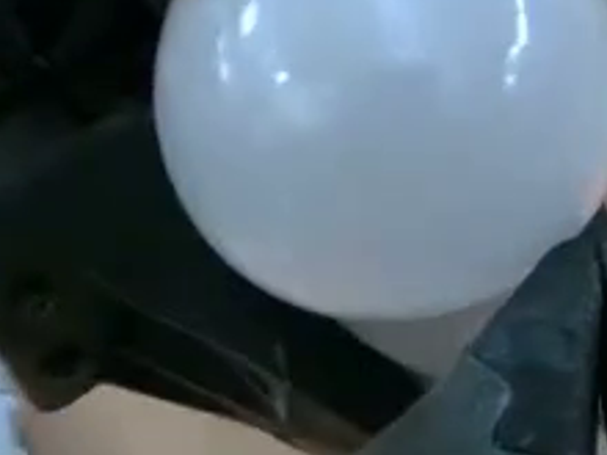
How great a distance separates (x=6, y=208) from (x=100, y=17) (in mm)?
34

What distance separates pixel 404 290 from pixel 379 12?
1.31 inches

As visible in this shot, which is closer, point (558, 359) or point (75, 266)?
point (558, 359)

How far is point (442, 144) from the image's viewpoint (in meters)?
0.10

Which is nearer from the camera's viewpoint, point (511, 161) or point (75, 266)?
point (511, 161)

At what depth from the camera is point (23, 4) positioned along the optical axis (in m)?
0.14

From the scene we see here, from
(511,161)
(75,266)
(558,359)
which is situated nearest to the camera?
(558,359)

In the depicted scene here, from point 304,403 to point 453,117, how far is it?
50mm

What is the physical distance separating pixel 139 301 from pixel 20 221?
1.8cm

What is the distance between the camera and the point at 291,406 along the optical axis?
132 millimetres

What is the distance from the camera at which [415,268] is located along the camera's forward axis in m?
0.11

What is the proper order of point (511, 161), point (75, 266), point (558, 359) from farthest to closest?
point (75, 266) → point (511, 161) → point (558, 359)

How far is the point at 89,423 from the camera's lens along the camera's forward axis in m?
0.29

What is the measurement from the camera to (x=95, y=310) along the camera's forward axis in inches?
5.17

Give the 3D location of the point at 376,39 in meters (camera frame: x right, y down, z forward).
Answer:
(0.008, -0.021, 0.102)

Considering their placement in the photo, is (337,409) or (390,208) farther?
(337,409)

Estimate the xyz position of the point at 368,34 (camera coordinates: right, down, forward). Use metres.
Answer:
(0.007, -0.022, 0.102)

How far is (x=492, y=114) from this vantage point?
101 millimetres

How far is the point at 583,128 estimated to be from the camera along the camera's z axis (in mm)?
104

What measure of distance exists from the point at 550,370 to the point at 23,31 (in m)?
0.10

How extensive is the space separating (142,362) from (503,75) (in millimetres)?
70

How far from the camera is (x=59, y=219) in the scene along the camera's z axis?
0.13m

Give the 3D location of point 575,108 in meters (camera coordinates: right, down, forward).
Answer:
(0.032, -0.014, 0.103)
